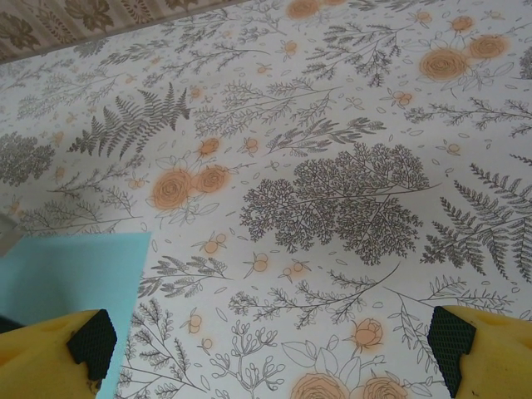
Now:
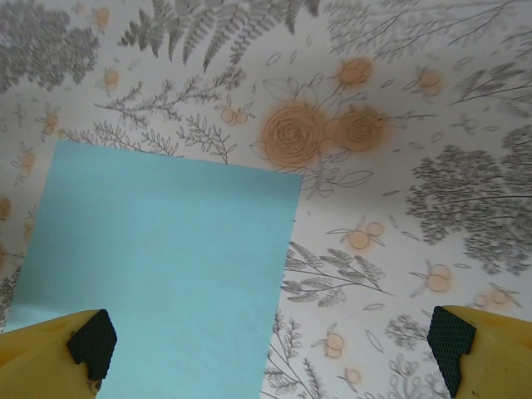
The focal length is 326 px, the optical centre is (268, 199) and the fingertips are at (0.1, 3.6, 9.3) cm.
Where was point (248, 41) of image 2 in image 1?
[148, 138]
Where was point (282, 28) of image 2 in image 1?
[168, 128]
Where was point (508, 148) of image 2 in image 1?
[297, 174]
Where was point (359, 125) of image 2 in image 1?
[211, 176]
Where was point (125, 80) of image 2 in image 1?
[68, 172]
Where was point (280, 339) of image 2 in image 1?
[158, 327]
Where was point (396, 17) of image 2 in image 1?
[233, 113]
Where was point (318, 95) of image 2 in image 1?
[188, 162]
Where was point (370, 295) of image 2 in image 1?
[218, 282]
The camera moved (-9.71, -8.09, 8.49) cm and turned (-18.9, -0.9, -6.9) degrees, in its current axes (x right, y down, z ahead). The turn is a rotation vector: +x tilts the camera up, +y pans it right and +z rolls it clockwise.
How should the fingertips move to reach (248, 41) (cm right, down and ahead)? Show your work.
In image 1: (148, 138)
Lens distortion: small
Corrected for the turn = (148, 138) rotated by (18.9, 0.9, 6.9) degrees = (154, -1)
Parallax in x = 154 - 248 = -94 px
Pixels from centre = 154 - 268 = -114 px
Depth = (focal length * move right - pixels from centre * move ahead) / parallax = (326 * (-9.71) - (-114) * 8.49) / (-94) = (-3165.46 - (-967.86)) / (-94) = -2197.6 / (-94) = 23.4 cm
Right of the camera = (x - centre x) * depth / focal length = (248 - 268) * 23.4 / 326 = -1.4 cm
Down from the camera = (y - centre y) * depth / focal length = (41 - 199) * 23.4 / 326 = -11.3 cm
From the fingertips = (right, down, depth) - fingertips = (-1.4, -11.3, 23.4) - (0.1, 3.6, 9.3) = (-1.5, -14.9, 14.1) cm
Between the fingers? no
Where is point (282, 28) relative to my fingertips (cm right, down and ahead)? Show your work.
In image 1: (168, 128)
Lens distortion: small
Corrected for the turn = (168, 128) rotated by (18.9, 0.9, 6.9) degrees = (177, -11)
Parallax in x = 177 - 282 = -105 px
Pixels from centre = 177 - 268 = -91 px
Depth = (focal length * move right - pixels from centre * move ahead) / parallax = (326 * (-9.71) - (-91) * 8.49) / (-105) = (-3165.46 - (-772.59)) / (-105) = -2392.87 / (-105) = 22.8 cm
Right of the camera = (x - centre x) * depth / focal length = (282 - 268) * 22.8 / 326 = 1.0 cm
Down from the camera = (y - centre y) * depth / focal length = (28 - 199) * 22.8 / 326 = -12.0 cm
From the fingertips = (right, down, depth) - fingertips = (1.0, -12.0, 22.8) - (0.1, 3.6, 9.3) = (0.9, -15.6, 13.5) cm
Between the fingers? no
